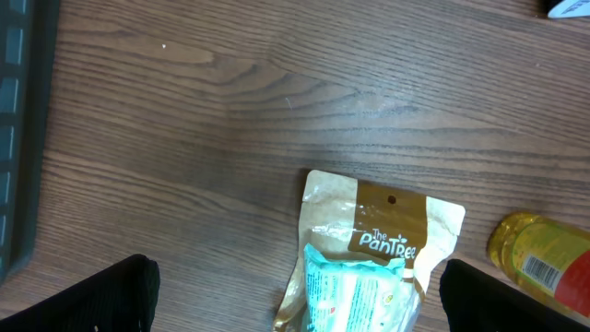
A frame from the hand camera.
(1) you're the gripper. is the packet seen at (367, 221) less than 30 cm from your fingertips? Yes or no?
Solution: yes
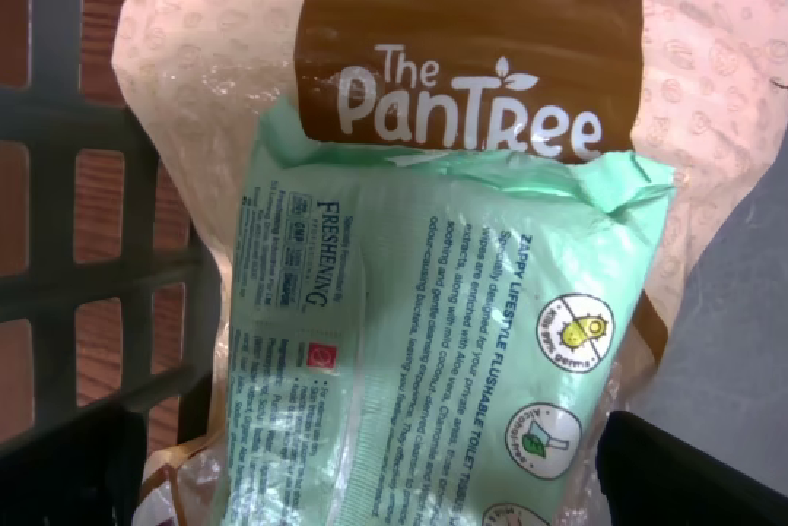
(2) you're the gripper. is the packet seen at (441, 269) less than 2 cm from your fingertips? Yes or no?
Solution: no
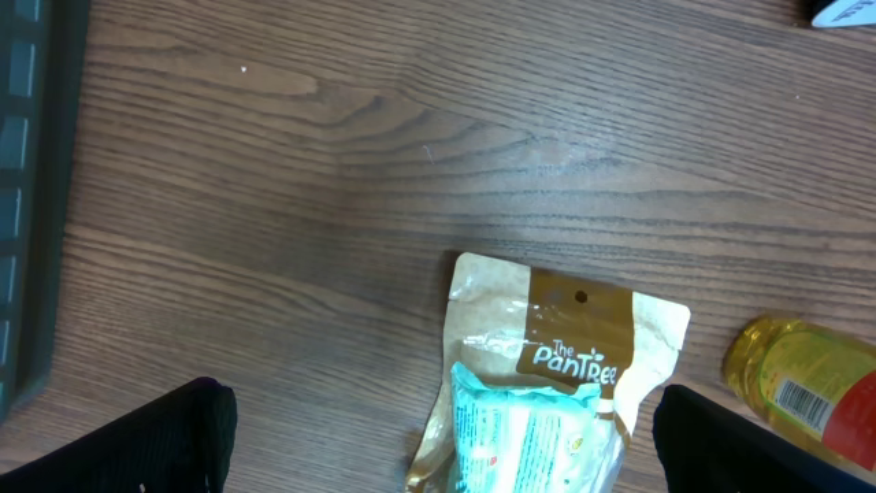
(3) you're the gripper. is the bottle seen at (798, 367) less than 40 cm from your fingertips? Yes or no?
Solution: yes
